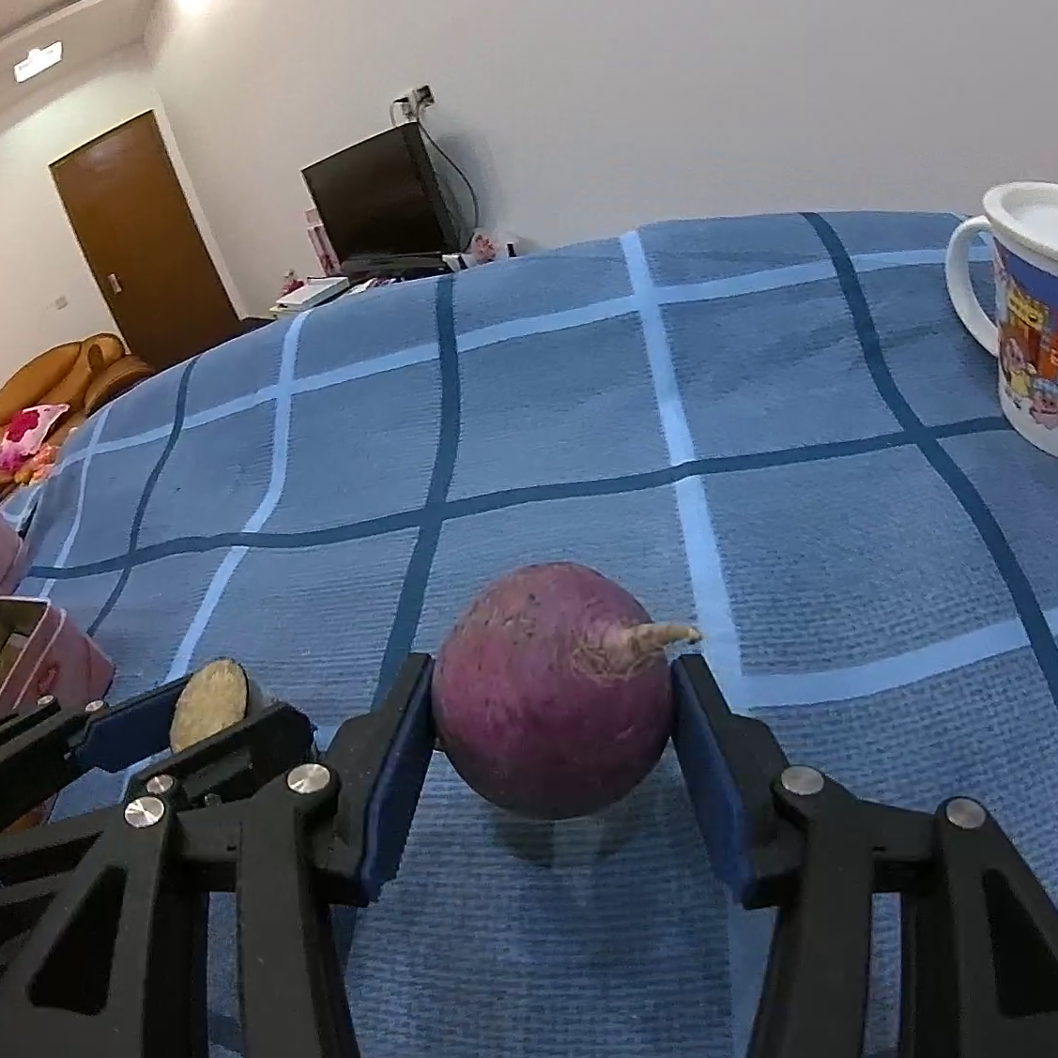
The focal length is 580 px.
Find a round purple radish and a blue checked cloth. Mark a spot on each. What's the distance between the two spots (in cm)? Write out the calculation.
Round purple radish: pixel (551, 675), depth: about 9.2 cm
Blue checked cloth: pixel (755, 421), depth: about 23.1 cm
Difference in the image plane: about 10.9 cm
Depth difference = 23.1 - 9.2 = 13.9 cm
Total distance = sqrt(difference in the image plane^2 + depth difference^2) = sqrt(10.9^2 + 13.9^2) = 17.7 cm
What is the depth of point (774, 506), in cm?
19.2
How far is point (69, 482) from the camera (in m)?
0.341
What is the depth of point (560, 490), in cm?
23.0
